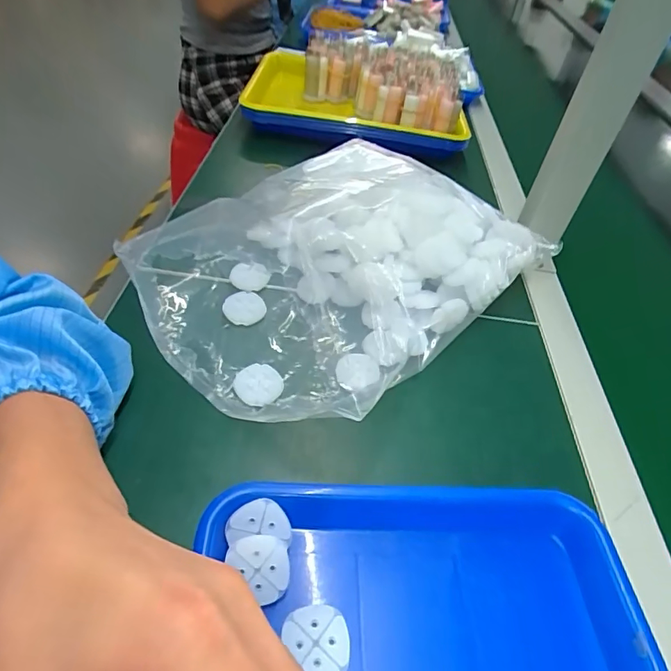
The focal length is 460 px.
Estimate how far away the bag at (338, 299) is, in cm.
43.2
